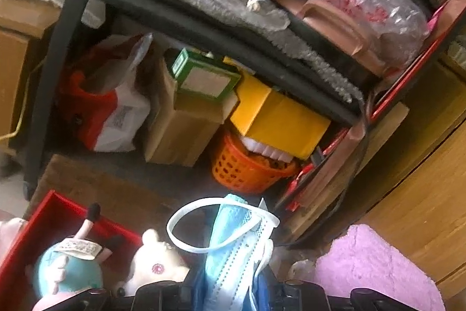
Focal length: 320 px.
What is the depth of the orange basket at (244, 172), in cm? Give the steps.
Physical span ≈ 17.7 cm
Edges: (213, 151), (276, 181)
Span in the image = sqrt((276 - 213)^2 + (181 - 151)^2) = 70 px
Distance from the camera = focal length * physical span / span in the image = 320 * 17.7 / 70 = 80.9 cm
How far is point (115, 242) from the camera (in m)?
0.330
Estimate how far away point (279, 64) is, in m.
0.486
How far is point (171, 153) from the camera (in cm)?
71.1
